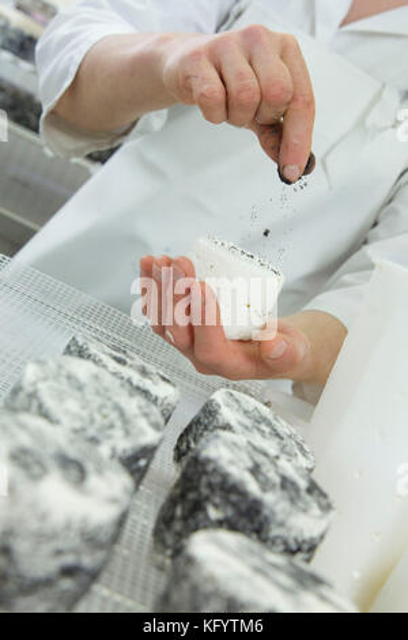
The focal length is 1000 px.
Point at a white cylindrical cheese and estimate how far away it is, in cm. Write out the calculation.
Pixel: (238, 286)
Edges: (207, 238), (264, 326)
Size in the image = √((264 − 207)² + (326 − 238)²) = 105 px
Actual size ≈ 7.0 cm
Distance from the camera = focal length × actual size ÷ size in the image = 1000 × 7.0 ÷ 105 = 66.7 cm
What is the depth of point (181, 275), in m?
0.640
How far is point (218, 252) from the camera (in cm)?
67.4
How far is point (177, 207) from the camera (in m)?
0.878
